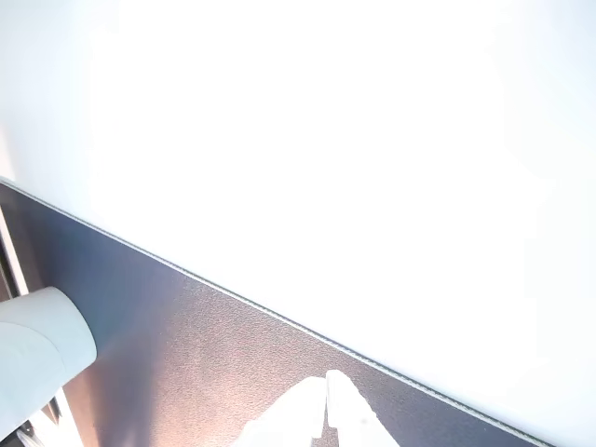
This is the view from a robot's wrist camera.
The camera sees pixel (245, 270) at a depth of 158 millimetres.
